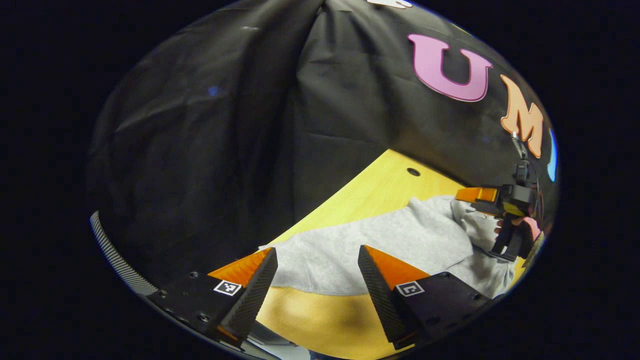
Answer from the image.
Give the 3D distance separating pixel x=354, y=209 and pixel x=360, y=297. Best guess: 7.5 in.
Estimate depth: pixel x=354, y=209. The camera is 12.1 in from pixel x=354, y=209.
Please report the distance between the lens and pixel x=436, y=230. Pixel x=436, y=230 sits about 10.0 in away.
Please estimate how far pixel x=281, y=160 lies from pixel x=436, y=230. About 23.1 in, straight-line.
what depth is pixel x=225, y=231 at Around 18.8 in.
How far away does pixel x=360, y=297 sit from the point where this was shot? That's 6.1 in.
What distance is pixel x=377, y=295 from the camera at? The depth is 3.0 in.
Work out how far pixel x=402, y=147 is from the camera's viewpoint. 22.6 in from the camera.
